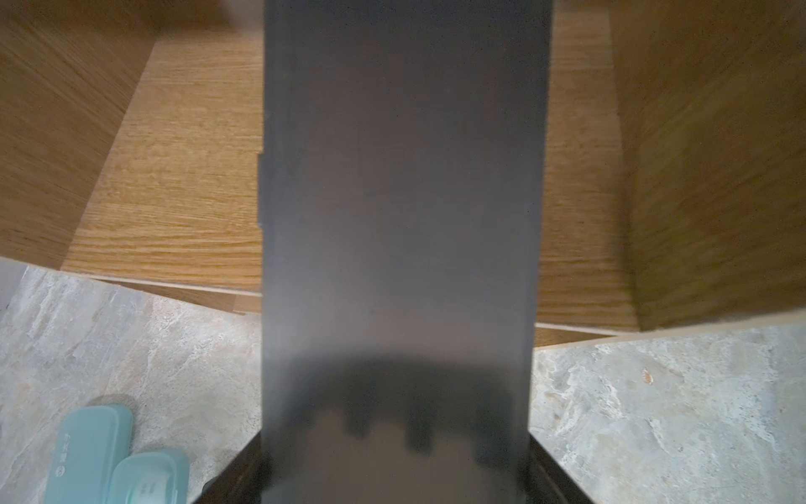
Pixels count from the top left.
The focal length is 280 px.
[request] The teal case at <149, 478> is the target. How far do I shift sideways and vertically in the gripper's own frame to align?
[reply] 25.6 cm to the left; 23.1 cm down.
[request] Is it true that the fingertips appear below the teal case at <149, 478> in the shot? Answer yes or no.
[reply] No.
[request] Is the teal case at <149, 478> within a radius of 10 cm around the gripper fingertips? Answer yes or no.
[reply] No.
